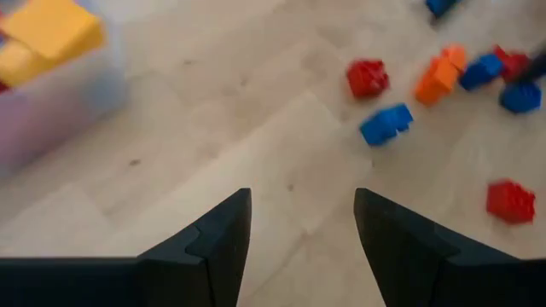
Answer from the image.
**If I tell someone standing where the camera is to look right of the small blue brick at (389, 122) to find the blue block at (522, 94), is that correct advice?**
Yes.

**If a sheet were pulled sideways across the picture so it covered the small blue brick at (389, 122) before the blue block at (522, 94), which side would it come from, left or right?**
Left.

